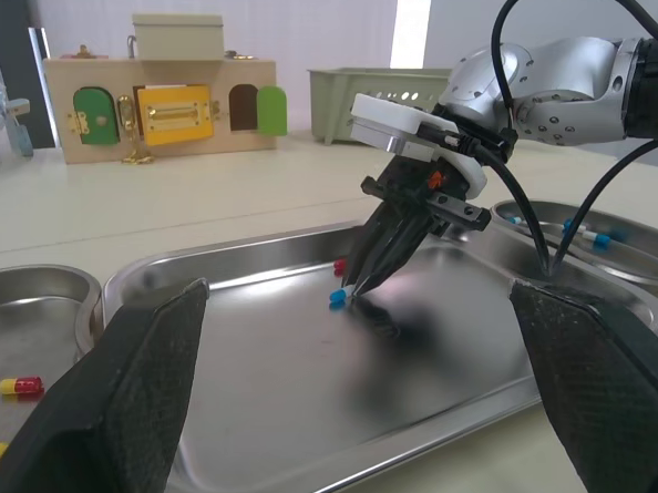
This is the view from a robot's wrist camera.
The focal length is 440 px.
Along the camera's viewing axis, the point at (318, 79) is 702 mm out.
From the look of it, the point at (16, 112) is 520 mm from the camera.
Seen from the camera, the point at (239, 471) lies at a depth of 165 mm.
